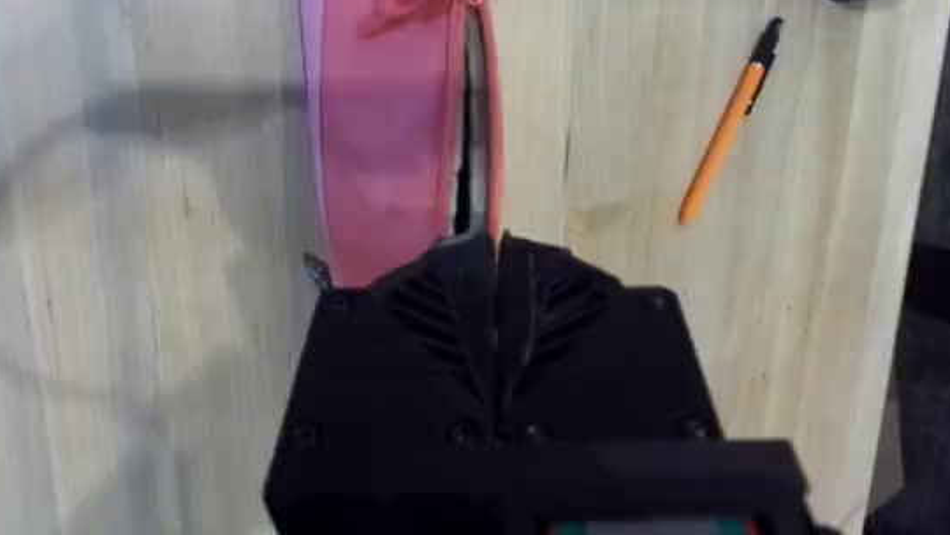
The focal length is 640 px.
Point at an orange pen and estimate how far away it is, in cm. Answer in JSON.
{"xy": [725, 124], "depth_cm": 42.0}
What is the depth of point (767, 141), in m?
0.44
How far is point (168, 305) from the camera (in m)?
0.33
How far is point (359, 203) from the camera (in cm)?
28.9
